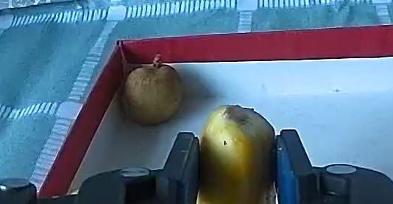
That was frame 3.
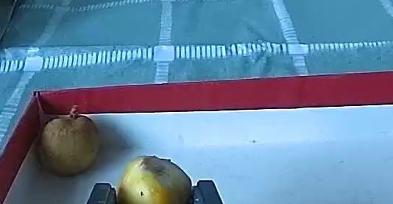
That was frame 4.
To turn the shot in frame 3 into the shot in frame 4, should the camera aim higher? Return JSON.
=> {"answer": "yes"}
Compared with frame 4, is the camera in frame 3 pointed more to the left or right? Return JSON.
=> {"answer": "left"}
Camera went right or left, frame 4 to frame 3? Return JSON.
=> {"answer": "left"}
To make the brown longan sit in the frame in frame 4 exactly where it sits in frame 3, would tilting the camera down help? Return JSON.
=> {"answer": "yes"}
